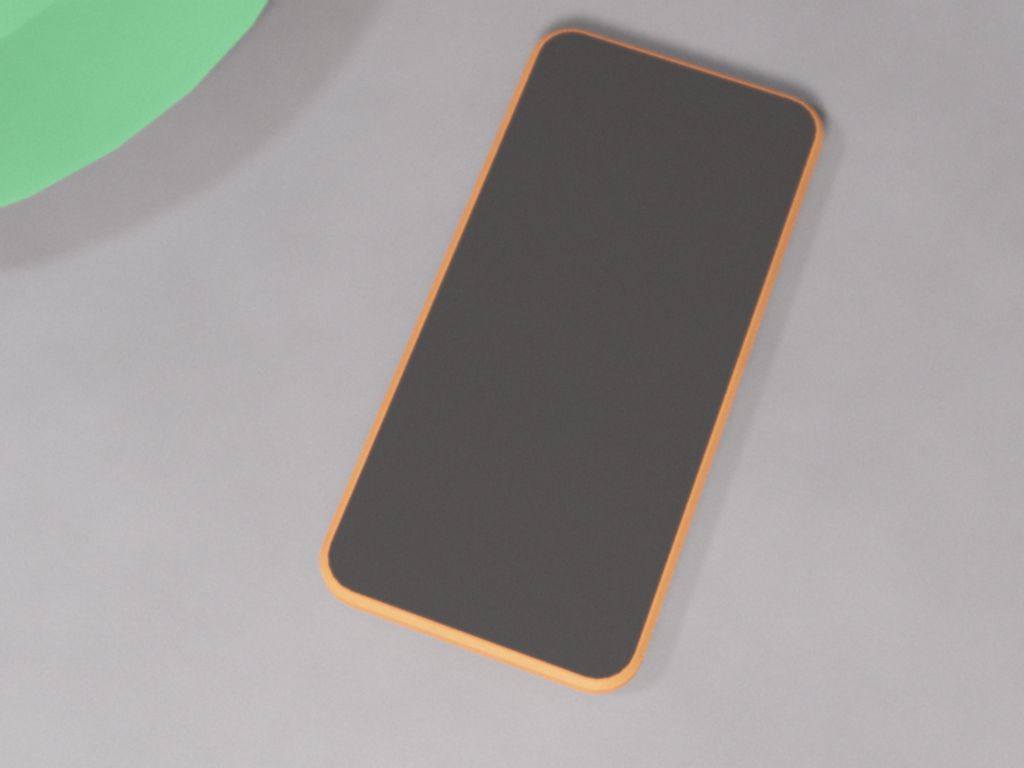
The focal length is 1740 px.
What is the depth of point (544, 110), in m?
0.428
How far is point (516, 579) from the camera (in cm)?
38.5
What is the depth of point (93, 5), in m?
0.440
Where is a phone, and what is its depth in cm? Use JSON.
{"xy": [575, 362], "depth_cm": 40.4}
